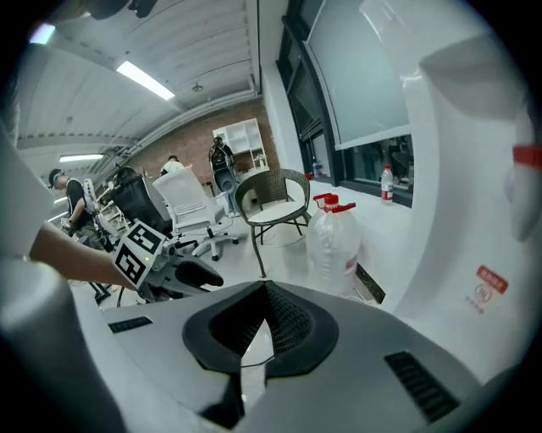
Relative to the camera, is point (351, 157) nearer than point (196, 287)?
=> No.
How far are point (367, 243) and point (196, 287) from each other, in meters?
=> They're about 0.690 m apart.
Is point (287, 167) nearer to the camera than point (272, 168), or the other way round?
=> Point (287, 167) is nearer the lens.
